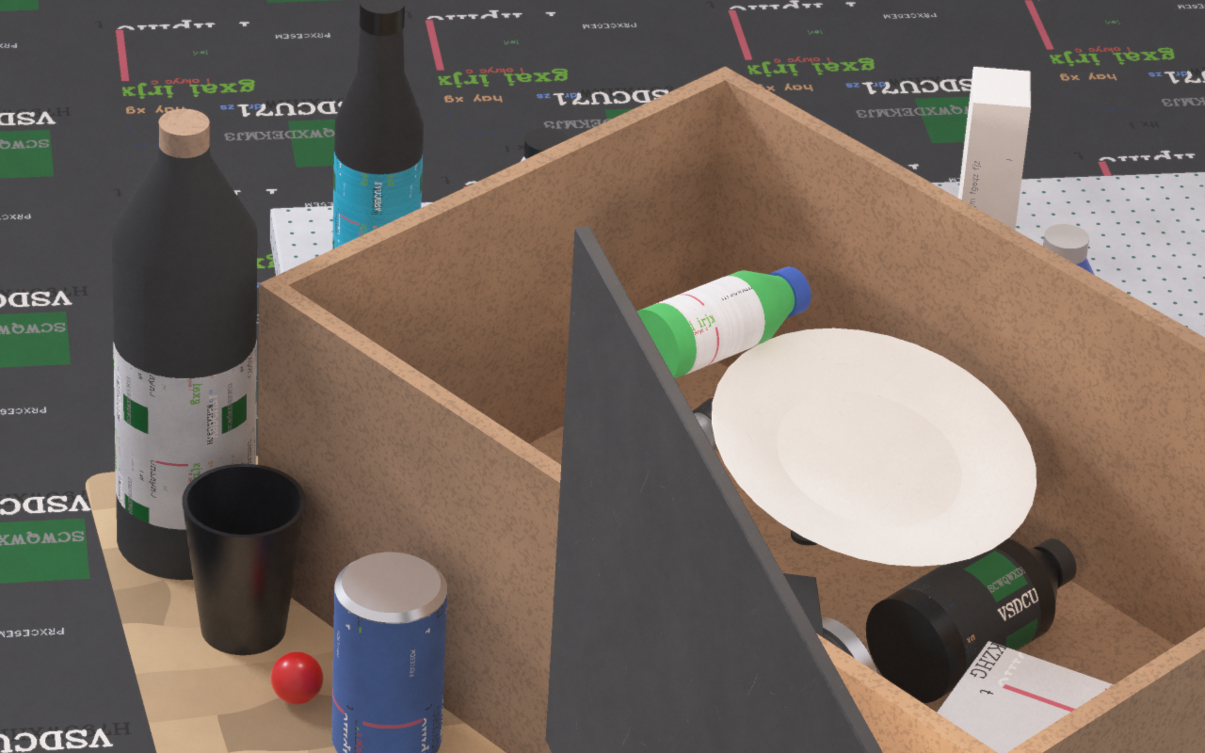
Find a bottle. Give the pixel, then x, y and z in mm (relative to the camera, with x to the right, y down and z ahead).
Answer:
[377,131], at (-151, -164, 2883)

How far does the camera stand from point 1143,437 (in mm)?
2656

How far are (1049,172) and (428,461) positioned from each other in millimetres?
2137

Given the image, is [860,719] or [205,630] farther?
[205,630]

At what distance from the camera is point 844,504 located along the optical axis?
2614 mm

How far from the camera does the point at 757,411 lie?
2649mm

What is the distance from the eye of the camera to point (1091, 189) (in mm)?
3146

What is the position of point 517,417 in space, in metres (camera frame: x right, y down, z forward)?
(-0.056, 0.027, 2.824)

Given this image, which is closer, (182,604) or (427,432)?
(427,432)

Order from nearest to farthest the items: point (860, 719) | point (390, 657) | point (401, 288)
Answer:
1. point (860, 719)
2. point (390, 657)
3. point (401, 288)

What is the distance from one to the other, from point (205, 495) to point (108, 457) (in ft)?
4.751

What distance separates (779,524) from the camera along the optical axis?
9.147ft

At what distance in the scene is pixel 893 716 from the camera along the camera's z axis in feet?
7.562

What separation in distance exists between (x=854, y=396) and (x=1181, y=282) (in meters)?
0.449

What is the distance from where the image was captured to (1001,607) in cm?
263.5

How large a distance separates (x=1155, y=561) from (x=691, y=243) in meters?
0.396

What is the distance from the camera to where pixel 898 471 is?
2647 millimetres

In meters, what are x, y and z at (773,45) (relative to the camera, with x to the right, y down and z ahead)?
(0.189, -0.365, 4.763)
